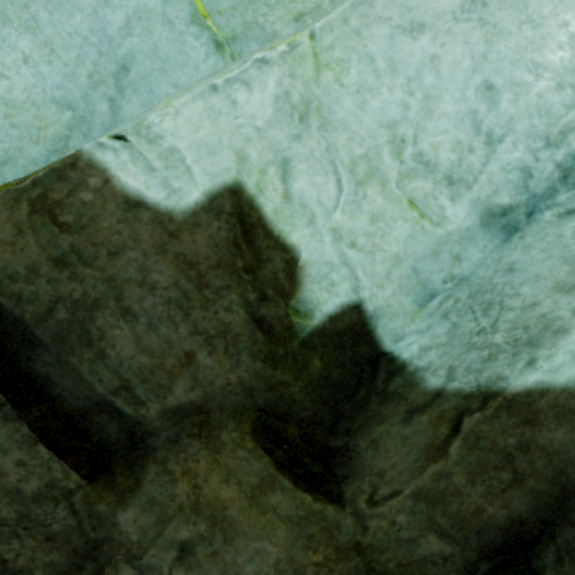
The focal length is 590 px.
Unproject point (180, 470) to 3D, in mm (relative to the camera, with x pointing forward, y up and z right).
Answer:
(2127, -683, -398)

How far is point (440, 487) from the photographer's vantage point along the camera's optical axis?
191cm

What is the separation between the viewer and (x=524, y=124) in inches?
90.8

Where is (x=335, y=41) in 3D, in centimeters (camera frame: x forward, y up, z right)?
(234, 85, 18)

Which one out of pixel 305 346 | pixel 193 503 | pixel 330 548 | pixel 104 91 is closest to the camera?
pixel 330 548

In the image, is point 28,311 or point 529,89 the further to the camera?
point 529,89

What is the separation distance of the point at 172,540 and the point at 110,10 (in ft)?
8.31

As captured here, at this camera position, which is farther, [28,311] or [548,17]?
[548,17]

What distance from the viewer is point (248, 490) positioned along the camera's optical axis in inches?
80.9

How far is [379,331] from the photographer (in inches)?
92.7

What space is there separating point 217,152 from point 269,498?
1240 mm

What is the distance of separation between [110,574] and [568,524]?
1620mm

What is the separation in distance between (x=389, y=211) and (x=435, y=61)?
55 centimetres

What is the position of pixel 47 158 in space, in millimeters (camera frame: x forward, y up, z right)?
(3330, 630, -1236)

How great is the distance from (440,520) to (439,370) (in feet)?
1.88

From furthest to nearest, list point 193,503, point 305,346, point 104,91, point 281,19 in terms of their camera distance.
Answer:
point 281,19, point 104,91, point 305,346, point 193,503

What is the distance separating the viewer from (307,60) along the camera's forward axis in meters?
2.29

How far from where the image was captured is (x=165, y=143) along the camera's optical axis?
7.36ft

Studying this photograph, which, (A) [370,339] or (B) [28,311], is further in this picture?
(A) [370,339]

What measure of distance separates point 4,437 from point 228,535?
86 cm

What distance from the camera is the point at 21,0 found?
3.09 metres

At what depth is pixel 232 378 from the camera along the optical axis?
2193mm

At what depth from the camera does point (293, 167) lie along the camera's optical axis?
90.1 inches
